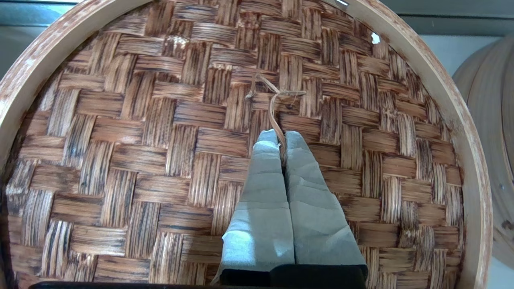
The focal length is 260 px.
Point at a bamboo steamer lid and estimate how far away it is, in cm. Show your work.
Position in the image: (143, 125)
Opposite edges: (13, 143), (479, 144)
Apparent span = sqrt((479 - 13)^2 + (144 - 143)^2) = 466 px
Real span: about 27.3 cm
Depth = focal length * real span / apparent span = 260 * 27.3 / 466 = 15.2 cm
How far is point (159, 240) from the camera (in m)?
0.134
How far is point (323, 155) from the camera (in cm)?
15.5
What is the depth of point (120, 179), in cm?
13.7
